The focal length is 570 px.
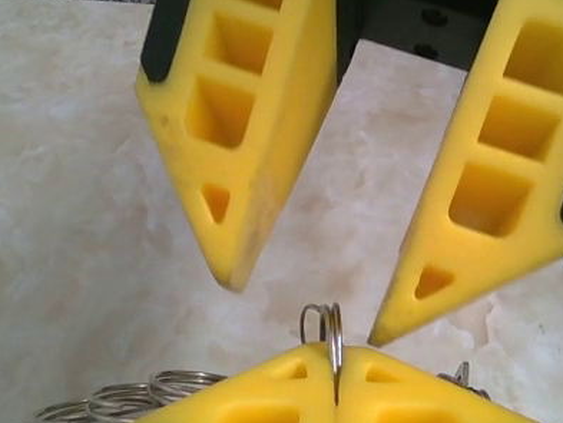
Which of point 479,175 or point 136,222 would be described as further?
point 136,222

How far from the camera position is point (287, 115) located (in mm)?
99

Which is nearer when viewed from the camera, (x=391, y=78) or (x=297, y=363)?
(x=297, y=363)

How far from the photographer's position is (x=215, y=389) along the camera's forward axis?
0.08 metres

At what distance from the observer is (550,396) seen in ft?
0.98

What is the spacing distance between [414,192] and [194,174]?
0.33 m

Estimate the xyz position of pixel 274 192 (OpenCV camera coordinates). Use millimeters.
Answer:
(-1, -4, 108)

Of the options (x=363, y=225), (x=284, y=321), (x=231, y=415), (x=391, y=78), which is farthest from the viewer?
(x=391, y=78)

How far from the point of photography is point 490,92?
0.269 ft

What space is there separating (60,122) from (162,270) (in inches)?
6.85

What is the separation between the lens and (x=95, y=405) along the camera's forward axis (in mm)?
294

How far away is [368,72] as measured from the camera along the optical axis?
0.51 meters

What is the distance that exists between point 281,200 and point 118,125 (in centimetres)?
36.5

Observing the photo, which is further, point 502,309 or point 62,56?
point 62,56

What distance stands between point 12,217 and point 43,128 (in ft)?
0.30

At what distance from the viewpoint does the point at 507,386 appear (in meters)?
0.30

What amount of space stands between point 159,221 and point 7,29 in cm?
30.3

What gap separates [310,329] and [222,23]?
25.5cm

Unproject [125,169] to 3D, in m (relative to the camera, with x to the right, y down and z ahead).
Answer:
(-0.112, -0.030, 0.416)

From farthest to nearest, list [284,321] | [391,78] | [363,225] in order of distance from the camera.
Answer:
[391,78] > [363,225] > [284,321]

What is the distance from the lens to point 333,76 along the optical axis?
0.421 ft

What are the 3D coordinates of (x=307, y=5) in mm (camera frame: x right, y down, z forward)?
(4, -33, 89)

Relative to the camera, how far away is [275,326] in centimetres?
32.9
